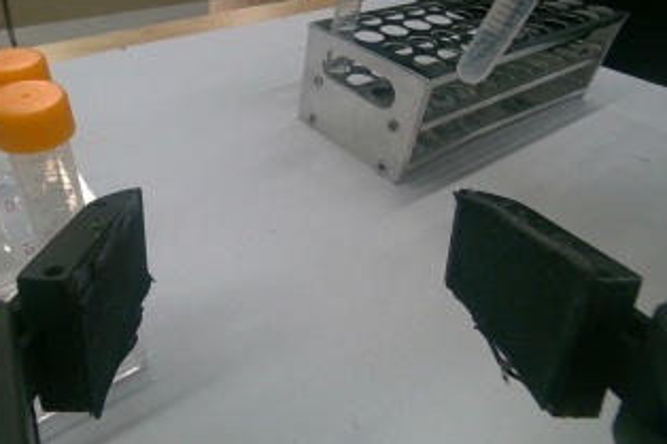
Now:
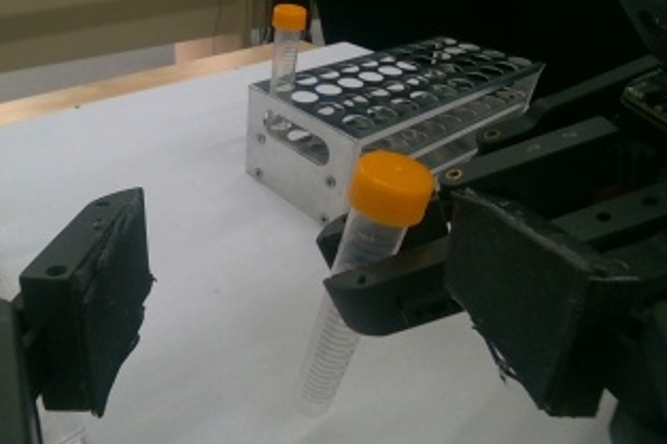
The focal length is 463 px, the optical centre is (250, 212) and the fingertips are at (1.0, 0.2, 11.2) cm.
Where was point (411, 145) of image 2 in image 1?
[477, 94]
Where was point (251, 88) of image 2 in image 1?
[312, 26]
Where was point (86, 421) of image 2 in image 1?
[146, 345]
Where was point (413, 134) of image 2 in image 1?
[482, 82]
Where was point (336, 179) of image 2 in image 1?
[400, 123]
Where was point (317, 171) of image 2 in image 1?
[379, 114]
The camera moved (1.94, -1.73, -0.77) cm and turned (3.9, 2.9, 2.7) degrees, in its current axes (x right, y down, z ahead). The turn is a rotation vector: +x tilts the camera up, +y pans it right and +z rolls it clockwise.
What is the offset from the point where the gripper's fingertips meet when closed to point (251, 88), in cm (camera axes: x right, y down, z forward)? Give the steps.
Same point in image 1: (312, 26)
Lens distortion: small
With the camera's turn undone = (312, 26) rotated by (-3.9, -2.9, -2.7) degrees = (279, 60)
Shift in x = 279 - 251 = 28 px
Pixels from centre = 279 - 250 = 29 px
Depth = (focal length * move right - pixels from centre * move ahead) / shift = (463 * 1.94 - 29 * (-0.77)) / 28 = (898.22 - (-22.33)) / 28 = 920.55 / 28 = 32.9 cm
Right of the camera = (x - centre x) * depth / focal length = (251 - 250) * 32.9 / 463 = 0.1 cm
Down from the camera = (y - centre y) * depth / focal length = (88 - 212) * 32.9 / 463 = -8.8 cm
Offset = (right, down, depth) - fingertips = (0.1, -8.8, 32.9) - (1.0, 0.2, 11.2) = (-0.9, -9.0, 21.7) cm
Would the fingertips close on that exact spot? no
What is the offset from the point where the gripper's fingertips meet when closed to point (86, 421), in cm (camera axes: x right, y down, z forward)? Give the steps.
Same point in image 1: (146, 345)
Lens distortion: small
With the camera's turn undone = (146, 345) rotated by (-3.9, -2.9, -2.7) degrees = (126, 387)
Shift in x = 126 - 86 = 40 px
Pixels from centre = 126 - 250 = -124 px
Depth = (focal length * move right - pixels from centre * move ahead) / shift = (463 * 1.94 - (-124) * (-0.77)) / 40 = (898.22 - 95.48) / 40 = 802.74 / 40 = 20.1 cm
Right of the camera ≈ -7.2 cm
Down from the camera ≈ 9.2 cm
Offset = (right, down, depth) - fingertips = (-7.2, 9.2, 20.1) - (1.0, 0.2, 11.2) = (-8.2, 9.0, 8.9) cm
Would the fingertips close on that exact spot? no
